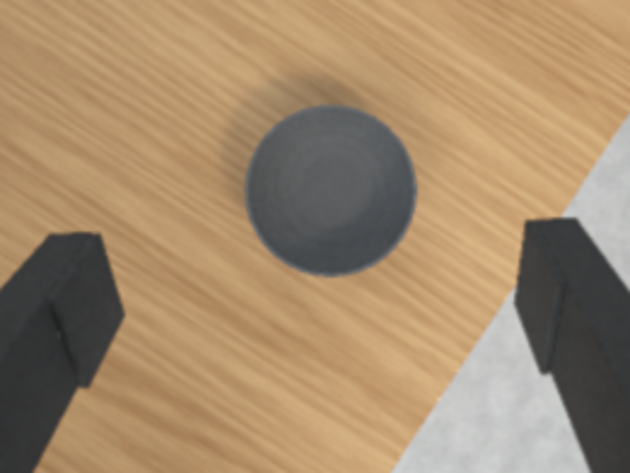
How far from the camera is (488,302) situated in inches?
18.50

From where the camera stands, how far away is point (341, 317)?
1.569ft

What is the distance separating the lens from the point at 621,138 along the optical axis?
130.0 centimetres

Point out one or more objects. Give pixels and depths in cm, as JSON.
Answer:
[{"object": "bowl", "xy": [331, 191], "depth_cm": 45.8}]

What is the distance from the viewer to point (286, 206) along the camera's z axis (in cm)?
45.8

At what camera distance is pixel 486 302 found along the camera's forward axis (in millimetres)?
470

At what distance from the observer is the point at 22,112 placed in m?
0.47

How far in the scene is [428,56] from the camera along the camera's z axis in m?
0.44

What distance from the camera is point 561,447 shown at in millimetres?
1427
